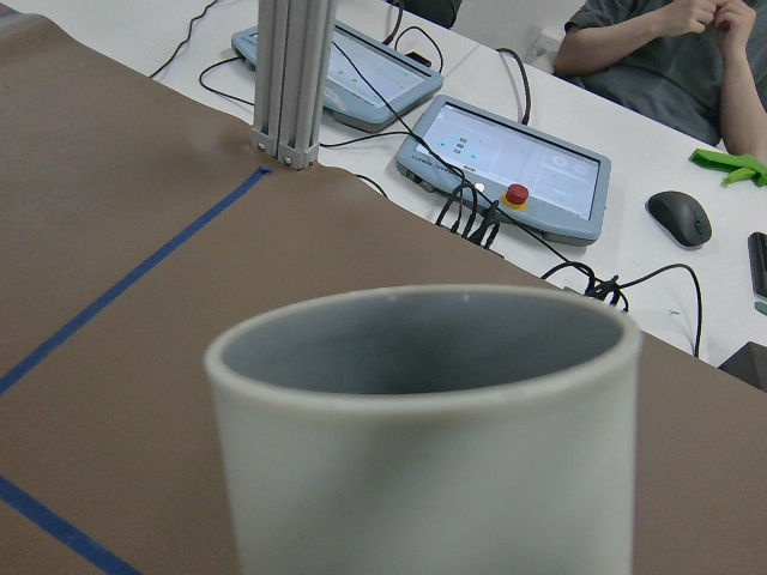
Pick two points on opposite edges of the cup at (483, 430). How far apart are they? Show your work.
True size ≈ 7.2 cm
Edges: (218, 430), (634, 430)
Apparent size = 634 − 218 = 416 px
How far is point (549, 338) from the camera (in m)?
0.12
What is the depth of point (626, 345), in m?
0.10
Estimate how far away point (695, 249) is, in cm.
82.6
